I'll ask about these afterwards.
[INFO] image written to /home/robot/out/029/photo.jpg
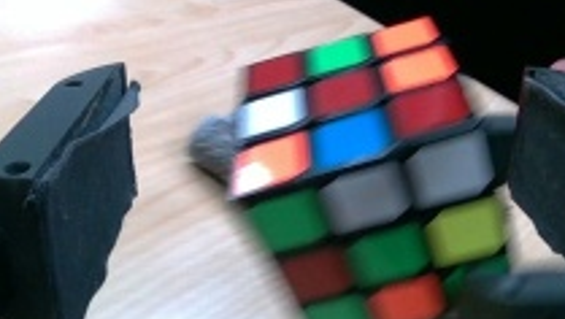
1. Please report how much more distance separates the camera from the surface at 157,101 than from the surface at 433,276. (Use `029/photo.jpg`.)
21.0 cm
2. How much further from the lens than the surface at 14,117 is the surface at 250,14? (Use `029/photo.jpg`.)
20.3 cm
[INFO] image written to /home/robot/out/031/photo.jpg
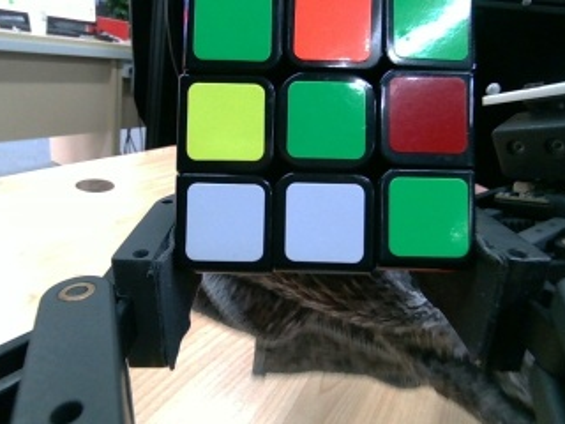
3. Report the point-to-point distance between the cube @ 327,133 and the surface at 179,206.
3.2 cm
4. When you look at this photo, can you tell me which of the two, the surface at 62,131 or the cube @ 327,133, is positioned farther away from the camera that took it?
the surface at 62,131
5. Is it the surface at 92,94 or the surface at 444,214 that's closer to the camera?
the surface at 444,214
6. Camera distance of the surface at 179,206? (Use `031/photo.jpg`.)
7.4 cm
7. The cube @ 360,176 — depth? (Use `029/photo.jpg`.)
13.9 cm
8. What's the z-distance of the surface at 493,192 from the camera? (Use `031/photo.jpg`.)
20.7 cm
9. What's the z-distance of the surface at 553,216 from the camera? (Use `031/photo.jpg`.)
17.5 cm
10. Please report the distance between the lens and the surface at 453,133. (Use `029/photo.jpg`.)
13.9 cm
